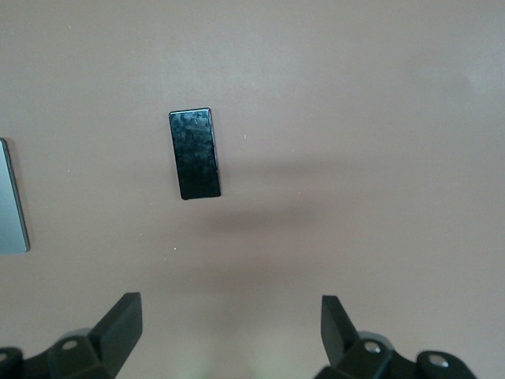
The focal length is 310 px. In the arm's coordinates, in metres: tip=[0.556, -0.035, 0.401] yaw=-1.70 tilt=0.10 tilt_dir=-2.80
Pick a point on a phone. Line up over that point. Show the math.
Phone: pixel (192, 129)
Spot straight below the gripper: (235, 177)
Error right in the image: about -0.074 m
Error up in the image: about 0.086 m
Image right, in the arm's axes = (cos(yaw), sin(yaw)) = (cos(-1.70), sin(-1.70)) = (-0.129, -0.992)
Image up, in the arm's axes = (-sin(yaw), cos(yaw)) = (0.992, -0.129)
Move = error right * image right + error up * image up = -0.074 * (-0.129, -0.992) + 0.086 * (0.992, -0.129) = (0.095, 0.062) m
Goal = tip + move = (0.556, -0.035) + (0.095, 0.062) = (0.651, 0.027) m
Length of the move = sqrt(0.095^2 + 0.062^2) = 0.113 m
Lined up before the move (within 0.02 m)? 0.113 >= 0.02, so no
